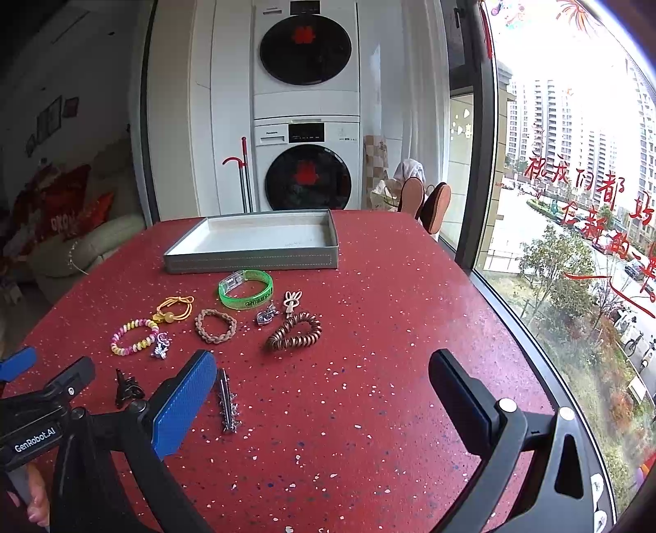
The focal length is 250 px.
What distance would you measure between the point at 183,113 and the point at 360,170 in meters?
1.016

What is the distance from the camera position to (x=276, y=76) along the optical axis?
1.019 m

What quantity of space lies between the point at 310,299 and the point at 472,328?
0.667ft

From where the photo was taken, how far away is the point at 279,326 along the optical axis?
0.257 meters

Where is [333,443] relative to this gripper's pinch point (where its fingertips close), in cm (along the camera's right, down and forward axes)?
(0.8, 8.4, 2.8)

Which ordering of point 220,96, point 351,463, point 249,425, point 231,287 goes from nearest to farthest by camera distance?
point 351,463 < point 249,425 < point 231,287 < point 220,96

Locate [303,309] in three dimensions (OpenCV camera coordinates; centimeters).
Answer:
(-2.1, 3.6, 30.0)

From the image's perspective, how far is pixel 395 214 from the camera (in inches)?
25.04

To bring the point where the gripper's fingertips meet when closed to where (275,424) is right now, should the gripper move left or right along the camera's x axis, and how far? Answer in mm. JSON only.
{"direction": "left", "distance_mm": 37}

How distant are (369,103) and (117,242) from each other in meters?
1.540

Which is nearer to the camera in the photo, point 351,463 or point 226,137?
point 351,463

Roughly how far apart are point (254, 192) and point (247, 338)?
1.309 metres

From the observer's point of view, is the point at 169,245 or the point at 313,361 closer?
the point at 313,361

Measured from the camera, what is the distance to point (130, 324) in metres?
0.255

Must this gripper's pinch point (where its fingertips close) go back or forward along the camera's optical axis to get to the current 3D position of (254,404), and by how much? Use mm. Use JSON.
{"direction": "forward", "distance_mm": 58}

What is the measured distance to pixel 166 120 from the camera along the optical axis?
882 mm

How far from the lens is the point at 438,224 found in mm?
1039

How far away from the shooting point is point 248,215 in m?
0.541

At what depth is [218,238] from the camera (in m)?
0.497

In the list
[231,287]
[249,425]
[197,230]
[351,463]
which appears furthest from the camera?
[197,230]

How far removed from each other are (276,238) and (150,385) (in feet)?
1.159

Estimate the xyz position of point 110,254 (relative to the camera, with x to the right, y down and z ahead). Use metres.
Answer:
(-1.023, -0.124, 0.907)

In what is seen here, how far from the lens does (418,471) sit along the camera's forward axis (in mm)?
131

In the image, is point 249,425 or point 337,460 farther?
point 249,425

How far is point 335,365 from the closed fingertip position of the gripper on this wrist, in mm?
106

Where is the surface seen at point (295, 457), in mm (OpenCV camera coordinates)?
(-18, 127, 147)

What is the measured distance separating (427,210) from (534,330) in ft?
2.257
